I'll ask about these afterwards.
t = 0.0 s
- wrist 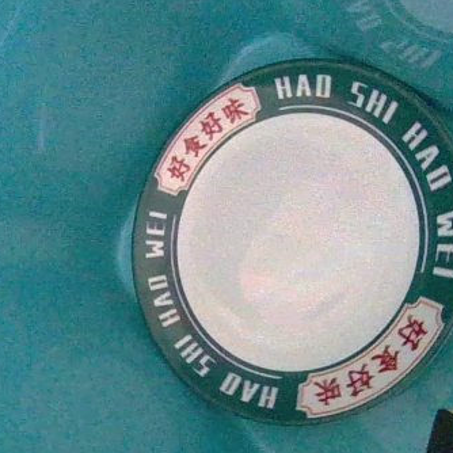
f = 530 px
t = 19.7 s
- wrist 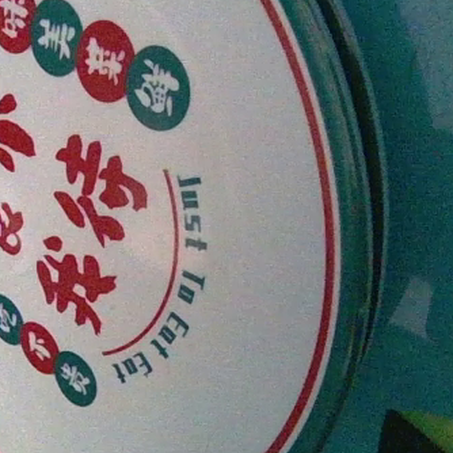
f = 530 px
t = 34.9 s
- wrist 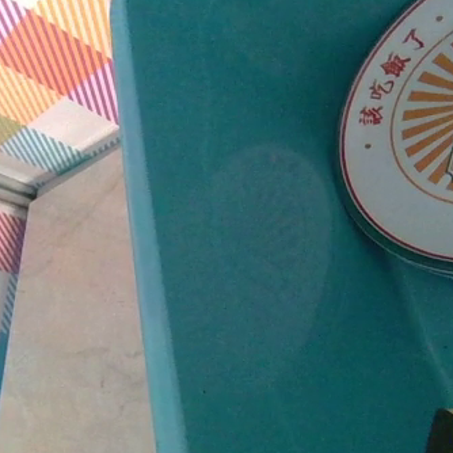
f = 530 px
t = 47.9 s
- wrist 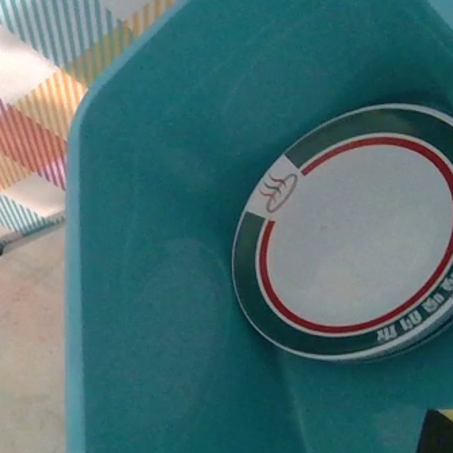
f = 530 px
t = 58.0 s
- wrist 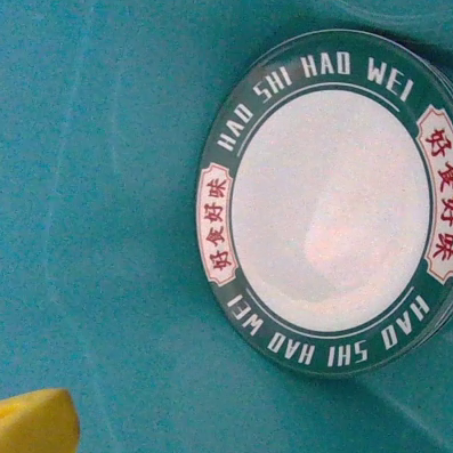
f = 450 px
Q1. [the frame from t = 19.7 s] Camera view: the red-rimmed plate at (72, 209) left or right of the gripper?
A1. left

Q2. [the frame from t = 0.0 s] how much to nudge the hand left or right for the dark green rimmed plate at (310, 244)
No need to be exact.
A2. right: 70 mm

